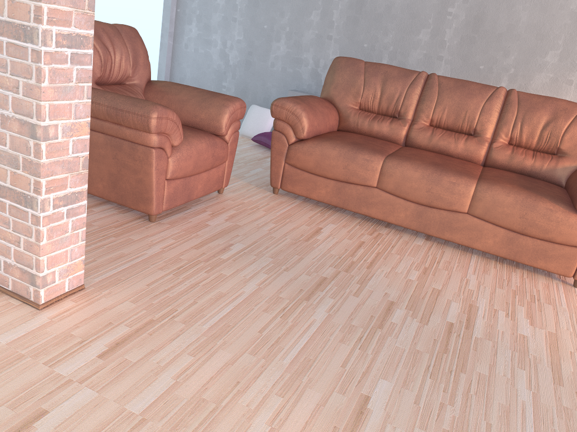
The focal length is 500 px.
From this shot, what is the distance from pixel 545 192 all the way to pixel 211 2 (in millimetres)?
3820

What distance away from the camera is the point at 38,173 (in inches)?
62.5

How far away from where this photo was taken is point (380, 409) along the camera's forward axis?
62.1 inches

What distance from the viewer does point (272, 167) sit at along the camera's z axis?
339 centimetres

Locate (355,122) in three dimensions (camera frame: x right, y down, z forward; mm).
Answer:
(496, -691, 3680)

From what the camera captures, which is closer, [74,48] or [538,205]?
[74,48]

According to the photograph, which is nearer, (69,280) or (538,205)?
(69,280)

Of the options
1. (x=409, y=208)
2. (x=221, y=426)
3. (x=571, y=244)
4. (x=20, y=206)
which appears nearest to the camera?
(x=221, y=426)

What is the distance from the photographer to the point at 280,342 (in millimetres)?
1825

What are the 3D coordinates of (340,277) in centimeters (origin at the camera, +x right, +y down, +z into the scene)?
(25, 30, 242)

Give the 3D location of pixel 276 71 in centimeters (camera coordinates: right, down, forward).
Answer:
(-12, -146, 505)

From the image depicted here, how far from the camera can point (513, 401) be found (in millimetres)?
1741

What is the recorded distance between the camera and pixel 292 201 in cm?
338

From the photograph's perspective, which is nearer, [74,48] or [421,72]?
[74,48]

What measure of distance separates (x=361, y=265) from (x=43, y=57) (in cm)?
173

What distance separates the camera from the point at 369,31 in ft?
15.1

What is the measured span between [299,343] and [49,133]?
111 cm

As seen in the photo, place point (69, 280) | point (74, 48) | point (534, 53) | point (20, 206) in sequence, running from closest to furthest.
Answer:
1. point (74, 48)
2. point (20, 206)
3. point (69, 280)
4. point (534, 53)

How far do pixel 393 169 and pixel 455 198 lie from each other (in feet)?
1.32

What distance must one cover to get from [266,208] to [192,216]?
1.74 ft

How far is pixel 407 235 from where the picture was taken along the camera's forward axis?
315 centimetres

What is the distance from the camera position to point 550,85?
4118mm

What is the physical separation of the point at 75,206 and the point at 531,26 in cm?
388
